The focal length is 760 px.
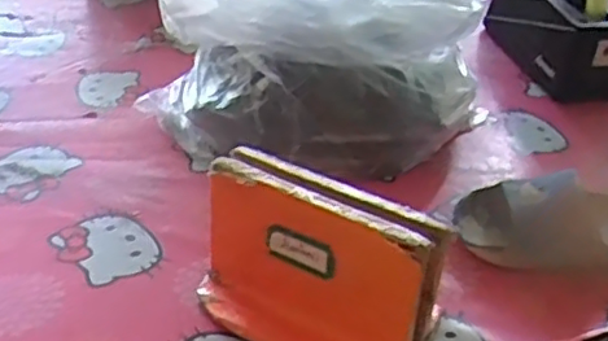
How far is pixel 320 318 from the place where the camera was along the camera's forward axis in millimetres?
508

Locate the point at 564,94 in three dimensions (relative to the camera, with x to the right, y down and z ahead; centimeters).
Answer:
(28.1, -8.3, 83.3)

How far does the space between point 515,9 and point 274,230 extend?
550 mm

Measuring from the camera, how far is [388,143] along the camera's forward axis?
661mm

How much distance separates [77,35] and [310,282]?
53.3cm

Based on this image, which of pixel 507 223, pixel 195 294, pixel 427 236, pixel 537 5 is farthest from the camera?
pixel 537 5

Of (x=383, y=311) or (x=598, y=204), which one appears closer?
(x=383, y=311)

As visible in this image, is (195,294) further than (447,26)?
No

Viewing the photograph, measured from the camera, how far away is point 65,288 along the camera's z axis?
1.823 ft

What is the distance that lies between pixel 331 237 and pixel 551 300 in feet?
0.712

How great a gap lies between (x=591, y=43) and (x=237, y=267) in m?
0.467

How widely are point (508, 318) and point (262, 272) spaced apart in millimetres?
204

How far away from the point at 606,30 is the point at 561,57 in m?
0.072

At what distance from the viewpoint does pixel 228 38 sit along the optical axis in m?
0.656

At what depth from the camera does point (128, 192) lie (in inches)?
25.95

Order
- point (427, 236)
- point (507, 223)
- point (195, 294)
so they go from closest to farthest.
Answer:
point (427, 236) → point (195, 294) → point (507, 223)

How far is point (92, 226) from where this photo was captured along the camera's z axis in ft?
2.013

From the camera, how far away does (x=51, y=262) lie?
22.67 inches

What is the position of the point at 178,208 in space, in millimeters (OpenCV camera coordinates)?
(-108, 32, 643)

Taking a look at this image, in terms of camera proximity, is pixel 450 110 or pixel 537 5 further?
pixel 537 5

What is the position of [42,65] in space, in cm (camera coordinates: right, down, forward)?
(-29.5, -11.8, 83.2)

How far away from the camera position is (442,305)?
1.927 ft

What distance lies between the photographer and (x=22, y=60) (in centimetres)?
84.0
